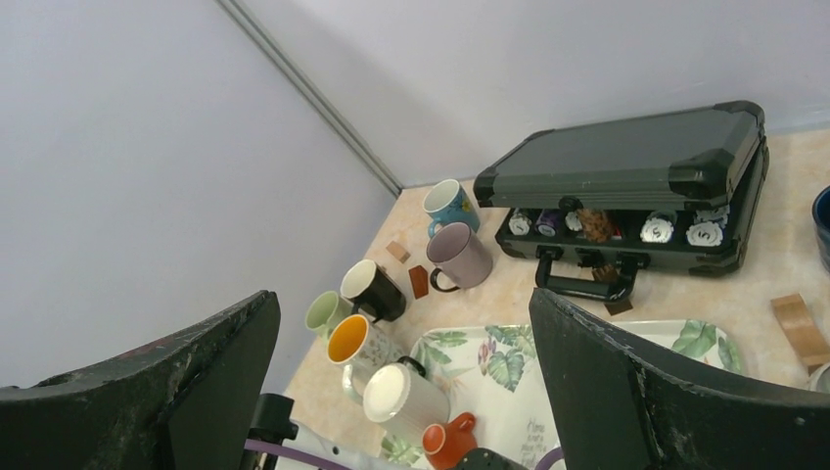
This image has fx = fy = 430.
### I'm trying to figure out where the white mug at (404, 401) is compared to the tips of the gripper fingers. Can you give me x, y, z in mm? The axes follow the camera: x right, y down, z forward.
(-10, 192, 400)

